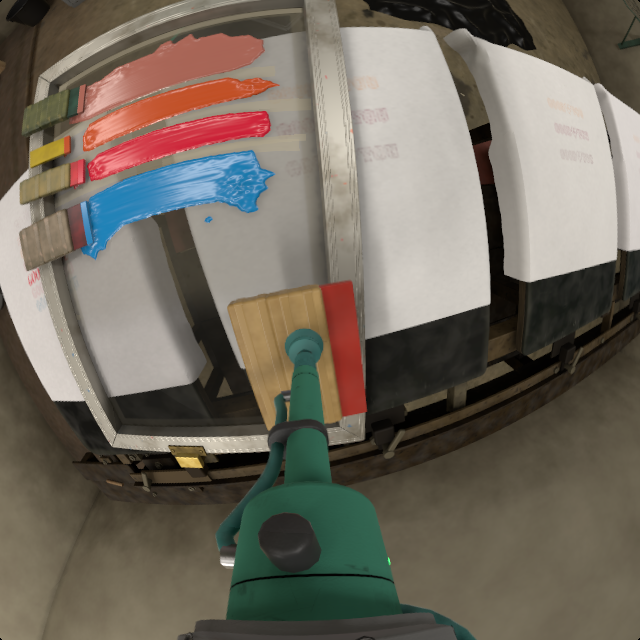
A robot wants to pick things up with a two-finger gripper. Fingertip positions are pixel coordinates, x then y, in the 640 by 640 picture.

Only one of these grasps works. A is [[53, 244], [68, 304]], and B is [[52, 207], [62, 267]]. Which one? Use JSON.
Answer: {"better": "B", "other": "finger_hits_object"}

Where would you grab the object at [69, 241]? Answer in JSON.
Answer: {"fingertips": [[58, 206], [67, 263]]}

